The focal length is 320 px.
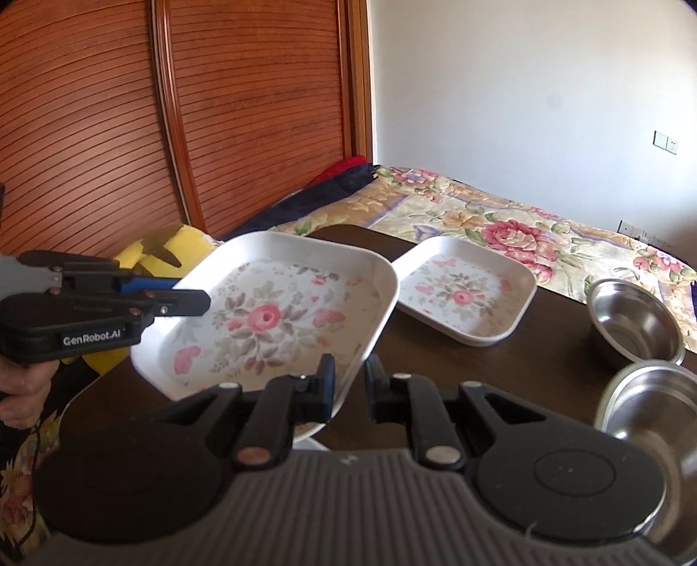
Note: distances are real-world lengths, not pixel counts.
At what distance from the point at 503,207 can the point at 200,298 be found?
48.19 inches

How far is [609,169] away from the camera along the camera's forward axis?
132.6cm

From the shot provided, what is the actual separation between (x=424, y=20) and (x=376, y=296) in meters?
2.16

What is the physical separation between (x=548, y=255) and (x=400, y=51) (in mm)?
1689

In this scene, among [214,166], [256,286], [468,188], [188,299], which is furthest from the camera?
[468,188]

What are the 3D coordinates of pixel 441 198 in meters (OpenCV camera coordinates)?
(0.351, -0.340, 1.189)

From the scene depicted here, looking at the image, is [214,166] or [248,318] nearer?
[248,318]

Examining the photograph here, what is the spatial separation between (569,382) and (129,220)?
921 mm

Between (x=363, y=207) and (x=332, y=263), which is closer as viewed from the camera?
(x=332, y=263)

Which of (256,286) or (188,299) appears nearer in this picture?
(188,299)

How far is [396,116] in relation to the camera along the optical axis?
200.3 centimetres

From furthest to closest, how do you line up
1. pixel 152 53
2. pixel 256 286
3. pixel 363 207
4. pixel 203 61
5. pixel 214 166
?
pixel 363 207, pixel 214 166, pixel 203 61, pixel 152 53, pixel 256 286

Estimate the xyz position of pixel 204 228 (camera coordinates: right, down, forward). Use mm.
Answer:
(-416, -162, 839)

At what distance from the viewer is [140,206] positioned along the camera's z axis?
687 millimetres

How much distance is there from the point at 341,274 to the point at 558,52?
6.477 feet

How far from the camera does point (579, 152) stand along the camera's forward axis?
140.6 cm

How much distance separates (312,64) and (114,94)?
669mm

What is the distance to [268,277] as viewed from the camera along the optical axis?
21.4 cm

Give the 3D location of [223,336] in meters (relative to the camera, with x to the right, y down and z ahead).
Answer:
(-0.076, 0.030, 0.180)

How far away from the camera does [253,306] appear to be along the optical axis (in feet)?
0.64

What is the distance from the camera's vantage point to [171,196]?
0.75 m

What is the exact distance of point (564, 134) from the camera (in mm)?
1407

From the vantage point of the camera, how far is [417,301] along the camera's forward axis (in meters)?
0.33
